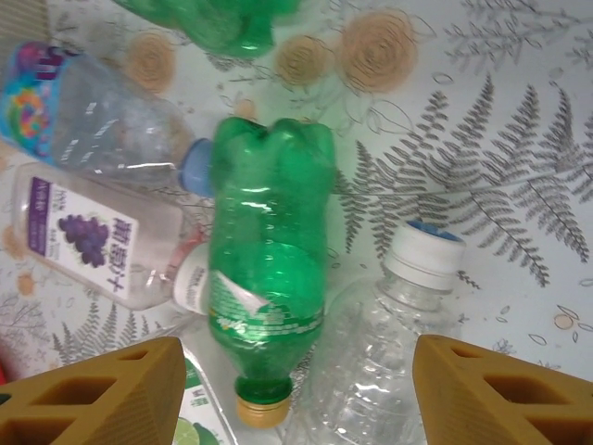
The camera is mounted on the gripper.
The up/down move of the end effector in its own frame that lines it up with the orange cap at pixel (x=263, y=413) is 10.2cm down.
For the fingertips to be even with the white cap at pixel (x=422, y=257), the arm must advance 5.8cm.
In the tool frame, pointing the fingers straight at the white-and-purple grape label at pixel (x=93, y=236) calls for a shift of 12.6cm left and 3.5cm down.
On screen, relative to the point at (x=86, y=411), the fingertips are higher.
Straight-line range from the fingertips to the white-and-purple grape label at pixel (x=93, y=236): 18.2cm.
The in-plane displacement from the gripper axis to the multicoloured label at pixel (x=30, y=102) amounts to 15.5cm left and 4.1cm up.
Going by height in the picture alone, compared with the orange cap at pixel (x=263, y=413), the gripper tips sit higher.
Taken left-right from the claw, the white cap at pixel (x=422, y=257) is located 5.0cm right.
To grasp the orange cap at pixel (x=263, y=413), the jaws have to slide left.
